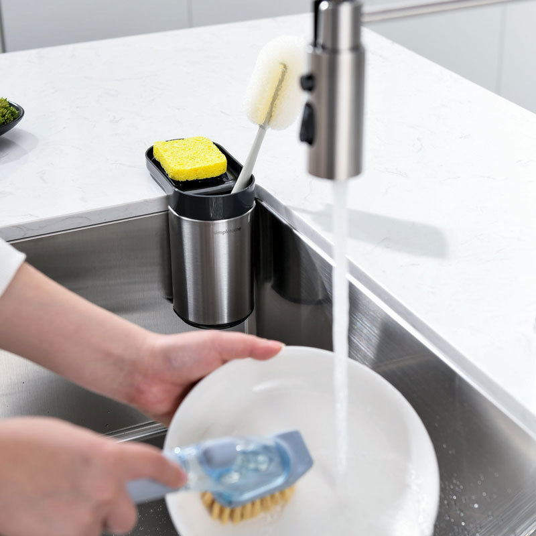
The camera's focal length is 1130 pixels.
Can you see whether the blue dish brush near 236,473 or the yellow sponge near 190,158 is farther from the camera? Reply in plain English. Looks like the yellow sponge.
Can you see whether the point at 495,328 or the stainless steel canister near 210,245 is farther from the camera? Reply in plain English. Looks like the stainless steel canister near 210,245.
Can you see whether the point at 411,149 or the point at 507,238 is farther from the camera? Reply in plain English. Looks like the point at 411,149.
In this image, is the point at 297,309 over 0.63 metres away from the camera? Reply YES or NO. YES
